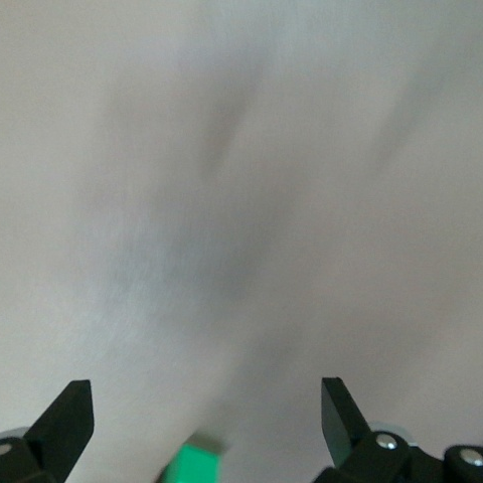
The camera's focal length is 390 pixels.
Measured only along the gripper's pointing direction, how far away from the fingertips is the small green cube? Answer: 5.9 inches
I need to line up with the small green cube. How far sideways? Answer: Left 0.8 inches
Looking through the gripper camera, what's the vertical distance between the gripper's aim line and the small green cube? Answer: Down 5.9 inches
